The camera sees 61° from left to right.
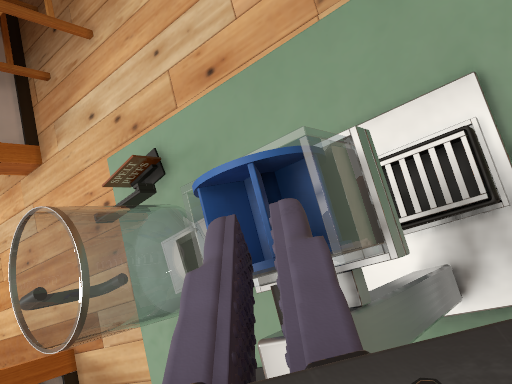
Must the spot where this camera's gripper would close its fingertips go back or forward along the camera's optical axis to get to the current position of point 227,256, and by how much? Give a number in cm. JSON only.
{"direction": "back", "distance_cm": 2.8}

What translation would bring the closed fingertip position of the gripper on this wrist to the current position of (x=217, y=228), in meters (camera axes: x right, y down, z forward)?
(-0.014, -0.002, -0.012)

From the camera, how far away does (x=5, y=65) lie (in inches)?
80.25

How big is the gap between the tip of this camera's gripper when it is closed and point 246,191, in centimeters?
5.0

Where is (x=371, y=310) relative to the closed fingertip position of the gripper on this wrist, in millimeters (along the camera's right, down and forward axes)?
(55, 44, 61)

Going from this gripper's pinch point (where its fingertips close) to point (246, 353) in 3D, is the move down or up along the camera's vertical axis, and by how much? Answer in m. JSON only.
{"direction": "down", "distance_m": 0.024}

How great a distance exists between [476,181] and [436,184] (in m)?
0.036

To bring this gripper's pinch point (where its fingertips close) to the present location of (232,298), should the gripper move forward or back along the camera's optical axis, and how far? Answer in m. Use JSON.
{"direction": "back", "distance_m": 0.045}

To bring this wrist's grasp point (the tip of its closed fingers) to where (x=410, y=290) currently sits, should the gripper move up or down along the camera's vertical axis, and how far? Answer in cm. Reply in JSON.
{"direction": "down", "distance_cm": 4.5}

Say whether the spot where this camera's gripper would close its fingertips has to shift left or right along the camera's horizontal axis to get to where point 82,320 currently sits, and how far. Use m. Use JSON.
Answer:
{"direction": "left", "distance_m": 0.129}

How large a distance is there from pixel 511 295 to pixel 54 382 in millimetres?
2129

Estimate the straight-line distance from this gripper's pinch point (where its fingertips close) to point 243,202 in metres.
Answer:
0.047

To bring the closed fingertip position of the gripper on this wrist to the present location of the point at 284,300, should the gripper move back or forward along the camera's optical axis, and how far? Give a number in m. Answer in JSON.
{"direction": "back", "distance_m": 0.053}

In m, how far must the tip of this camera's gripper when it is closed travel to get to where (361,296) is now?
0.084

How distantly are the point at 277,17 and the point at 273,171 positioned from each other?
1292 millimetres

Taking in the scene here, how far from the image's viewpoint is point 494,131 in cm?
32.4

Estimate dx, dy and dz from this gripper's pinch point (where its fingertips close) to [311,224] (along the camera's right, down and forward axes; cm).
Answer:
(2.2, 0.0, 3.5)

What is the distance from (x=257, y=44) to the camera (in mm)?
1419

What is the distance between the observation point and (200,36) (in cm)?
157.5

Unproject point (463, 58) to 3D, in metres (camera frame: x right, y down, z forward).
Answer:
(0.163, -0.105, 0.344)
